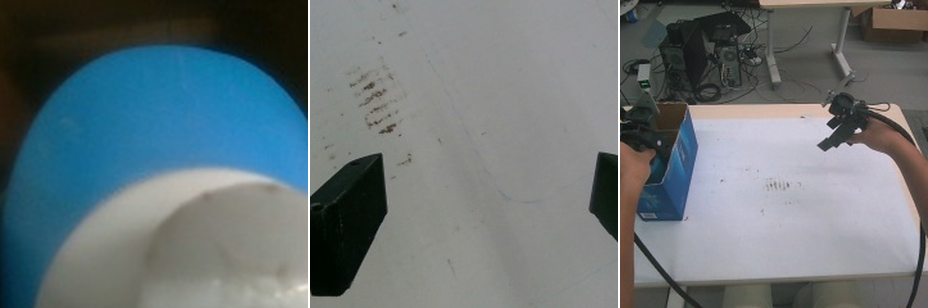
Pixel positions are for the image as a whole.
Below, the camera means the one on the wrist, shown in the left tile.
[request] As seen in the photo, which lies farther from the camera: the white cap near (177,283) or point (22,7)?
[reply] point (22,7)
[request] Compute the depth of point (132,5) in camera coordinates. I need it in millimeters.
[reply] roughly 189 mm
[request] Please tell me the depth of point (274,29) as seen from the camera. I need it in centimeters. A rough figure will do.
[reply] roughly 14 cm
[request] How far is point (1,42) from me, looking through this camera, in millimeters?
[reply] roughly 164 mm
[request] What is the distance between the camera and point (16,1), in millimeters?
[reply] roughly 159 mm
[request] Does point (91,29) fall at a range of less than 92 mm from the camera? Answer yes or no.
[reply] no
